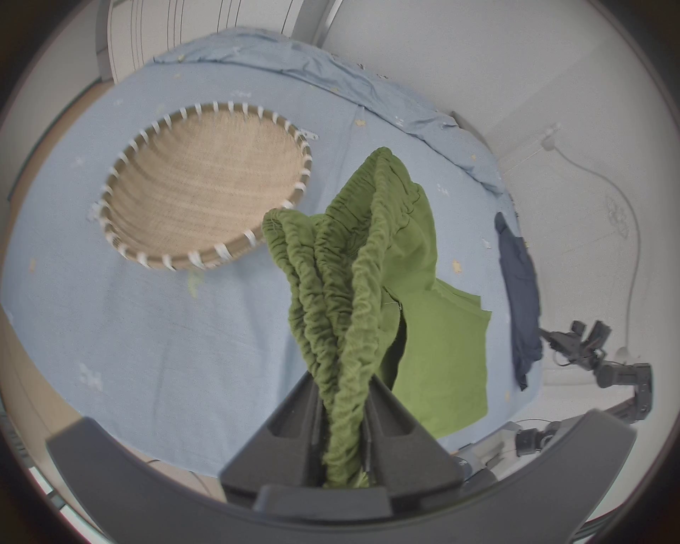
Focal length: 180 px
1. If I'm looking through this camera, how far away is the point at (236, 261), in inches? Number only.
8.8
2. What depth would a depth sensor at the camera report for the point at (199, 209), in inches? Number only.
8.5
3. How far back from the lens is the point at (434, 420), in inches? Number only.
9.4
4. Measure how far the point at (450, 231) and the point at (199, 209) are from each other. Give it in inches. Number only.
20.8
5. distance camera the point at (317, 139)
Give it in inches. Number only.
13.4
